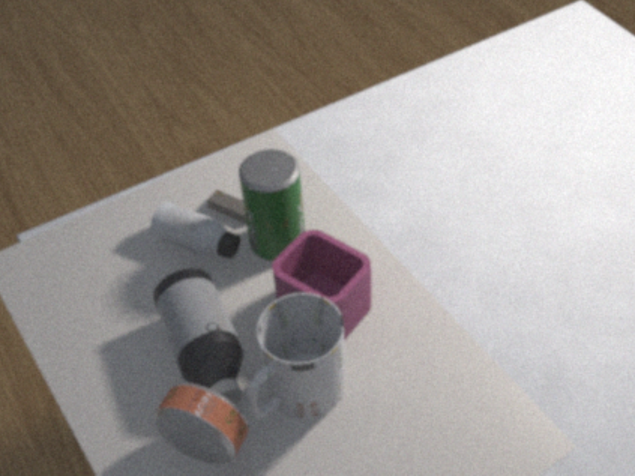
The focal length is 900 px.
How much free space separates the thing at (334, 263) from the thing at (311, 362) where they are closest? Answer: 1.5 cm
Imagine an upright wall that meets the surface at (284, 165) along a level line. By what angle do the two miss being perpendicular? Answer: 0°
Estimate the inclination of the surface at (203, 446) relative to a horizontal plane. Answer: 90°
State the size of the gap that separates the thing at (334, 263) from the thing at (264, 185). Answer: 2.8 cm
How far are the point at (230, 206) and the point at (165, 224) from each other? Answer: 8.5 cm
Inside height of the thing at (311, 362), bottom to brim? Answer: 9.9 cm
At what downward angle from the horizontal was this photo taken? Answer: 48°
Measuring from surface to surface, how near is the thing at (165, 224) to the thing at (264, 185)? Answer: 0.9 cm
